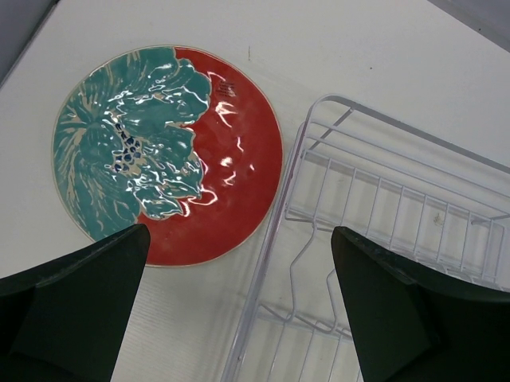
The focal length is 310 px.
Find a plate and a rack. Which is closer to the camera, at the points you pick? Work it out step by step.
Plate: at (167, 137), depth ≈ 30.9 cm
Rack: at (367, 173), depth ≈ 35.2 cm
Comparison: 30.9 < 35.2
Closer: plate
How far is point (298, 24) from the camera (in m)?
0.356
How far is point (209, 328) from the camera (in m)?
0.305
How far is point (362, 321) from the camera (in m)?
0.111
